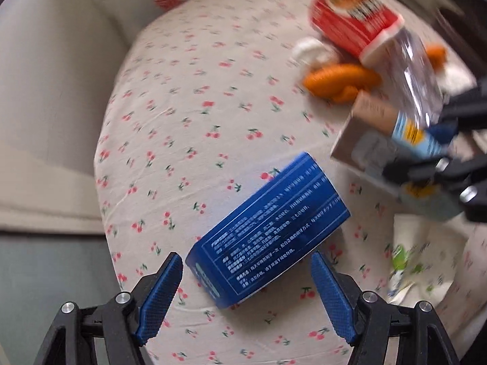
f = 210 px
Prompt: Suppose the fingers open to 0.04m. Is the dark blue box at (268, 229) too wide to slip between them? Reply YES or NO.
Response: YES

Prompt: To get to the printed paper wrapper at (418, 256), must the dark blue box at (268, 229) move right or left in the picture?
Response: right

